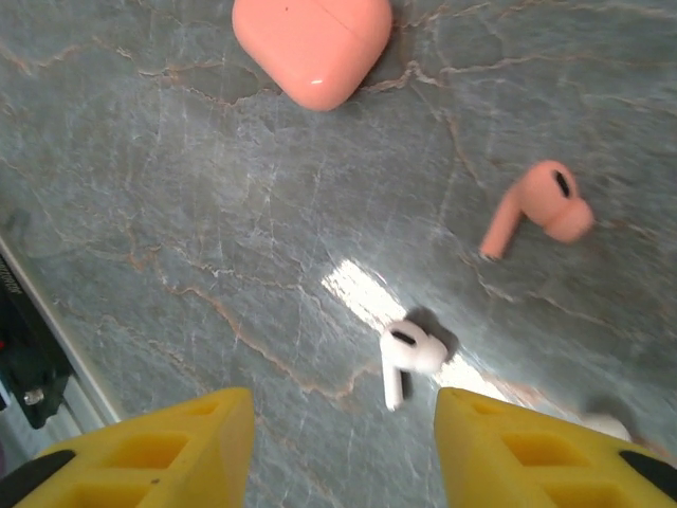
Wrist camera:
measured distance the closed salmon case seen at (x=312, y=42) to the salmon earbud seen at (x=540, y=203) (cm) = 9
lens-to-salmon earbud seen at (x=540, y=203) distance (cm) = 11
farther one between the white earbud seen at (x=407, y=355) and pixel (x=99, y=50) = pixel (x=99, y=50)
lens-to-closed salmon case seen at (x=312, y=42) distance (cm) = 13
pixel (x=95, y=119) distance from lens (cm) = 24
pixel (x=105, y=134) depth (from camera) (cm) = 23
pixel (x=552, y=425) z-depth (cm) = 7
